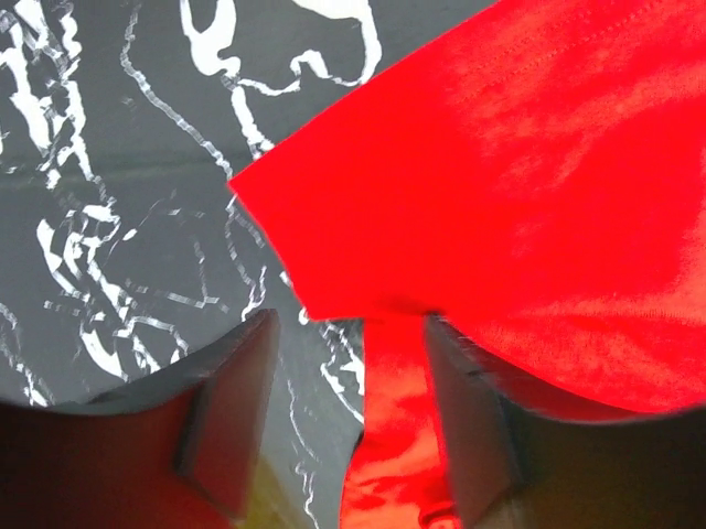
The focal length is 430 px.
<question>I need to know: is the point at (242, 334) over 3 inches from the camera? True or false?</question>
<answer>true</answer>
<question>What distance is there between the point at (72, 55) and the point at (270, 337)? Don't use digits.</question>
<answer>five inches</answer>
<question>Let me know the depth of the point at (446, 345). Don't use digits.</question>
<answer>five inches</answer>
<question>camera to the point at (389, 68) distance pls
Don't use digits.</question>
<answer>five inches</answer>
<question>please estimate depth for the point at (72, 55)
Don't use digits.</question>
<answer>seven inches</answer>
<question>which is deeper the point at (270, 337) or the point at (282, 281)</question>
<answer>the point at (282, 281)</answer>
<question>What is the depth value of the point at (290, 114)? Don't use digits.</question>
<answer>six inches</answer>
